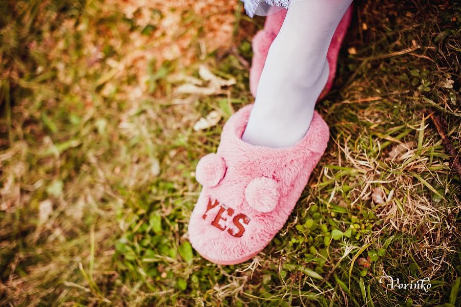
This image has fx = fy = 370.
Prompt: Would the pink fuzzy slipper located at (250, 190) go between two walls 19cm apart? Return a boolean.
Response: True

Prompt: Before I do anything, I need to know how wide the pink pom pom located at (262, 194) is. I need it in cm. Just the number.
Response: 4.2

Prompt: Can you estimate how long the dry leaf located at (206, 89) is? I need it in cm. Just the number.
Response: 10.0

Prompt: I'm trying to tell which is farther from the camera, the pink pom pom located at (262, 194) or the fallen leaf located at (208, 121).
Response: fallen leaf

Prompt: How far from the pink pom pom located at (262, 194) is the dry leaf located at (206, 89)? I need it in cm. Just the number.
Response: 26.1

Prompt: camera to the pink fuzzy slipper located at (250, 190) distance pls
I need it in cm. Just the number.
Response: 42.6

